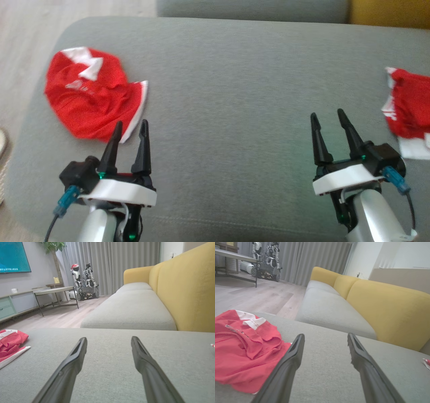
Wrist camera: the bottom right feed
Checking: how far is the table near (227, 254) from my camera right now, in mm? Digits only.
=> 1438
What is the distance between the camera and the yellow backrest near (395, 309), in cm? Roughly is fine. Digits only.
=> 71
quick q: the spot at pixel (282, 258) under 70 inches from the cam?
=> no
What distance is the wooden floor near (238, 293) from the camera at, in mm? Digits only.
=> 1513
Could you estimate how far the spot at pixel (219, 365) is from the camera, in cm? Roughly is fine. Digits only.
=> 18
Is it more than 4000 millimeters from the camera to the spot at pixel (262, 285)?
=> no
